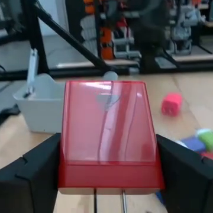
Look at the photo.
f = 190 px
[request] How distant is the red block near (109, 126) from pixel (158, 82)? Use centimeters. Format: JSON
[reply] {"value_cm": 50.1}
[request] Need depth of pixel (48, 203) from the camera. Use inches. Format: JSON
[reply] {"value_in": 3.0}
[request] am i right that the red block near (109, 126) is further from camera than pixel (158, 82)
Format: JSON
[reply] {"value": false}
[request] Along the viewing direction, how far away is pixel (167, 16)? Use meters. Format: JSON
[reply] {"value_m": 0.418}
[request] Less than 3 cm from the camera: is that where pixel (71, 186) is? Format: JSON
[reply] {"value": false}
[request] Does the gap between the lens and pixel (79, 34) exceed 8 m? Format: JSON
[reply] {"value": false}
